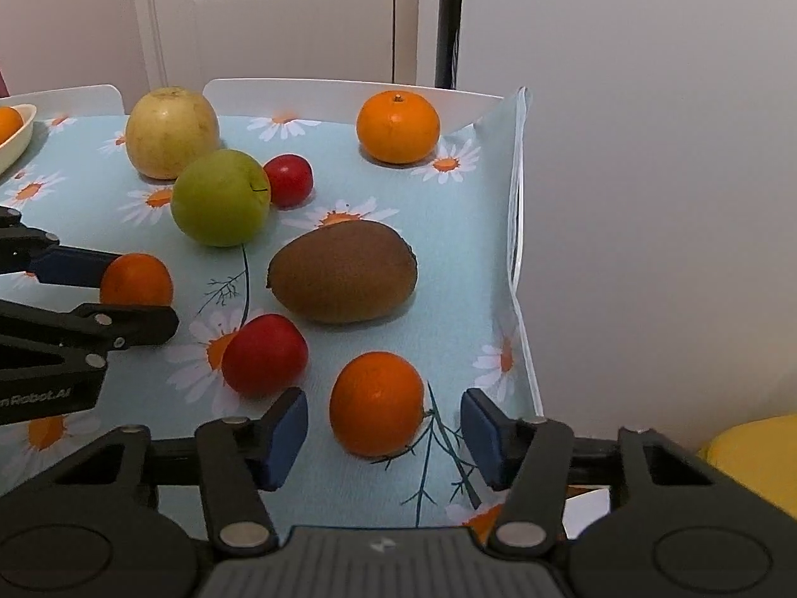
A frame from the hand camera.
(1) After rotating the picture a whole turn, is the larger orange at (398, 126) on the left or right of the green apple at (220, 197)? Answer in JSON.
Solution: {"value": "right"}
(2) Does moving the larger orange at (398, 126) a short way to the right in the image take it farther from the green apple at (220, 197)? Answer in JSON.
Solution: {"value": "yes"}
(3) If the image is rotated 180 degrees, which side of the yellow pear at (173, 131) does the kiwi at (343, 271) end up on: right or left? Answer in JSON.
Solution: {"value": "left"}
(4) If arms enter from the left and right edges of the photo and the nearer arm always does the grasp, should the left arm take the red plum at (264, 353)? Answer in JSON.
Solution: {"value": "yes"}
